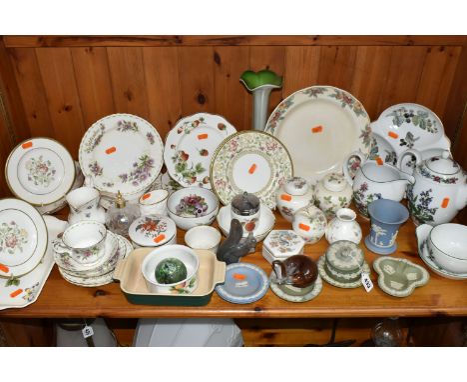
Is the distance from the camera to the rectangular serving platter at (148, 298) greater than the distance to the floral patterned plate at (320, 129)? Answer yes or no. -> no
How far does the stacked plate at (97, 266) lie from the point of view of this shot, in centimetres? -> 139.1 cm
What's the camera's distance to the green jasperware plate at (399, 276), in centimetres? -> 142.3 cm
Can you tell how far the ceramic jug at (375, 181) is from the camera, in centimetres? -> 151.0 cm
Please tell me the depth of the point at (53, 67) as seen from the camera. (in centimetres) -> 154.5 cm
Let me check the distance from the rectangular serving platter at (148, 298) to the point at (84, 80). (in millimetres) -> 536 mm
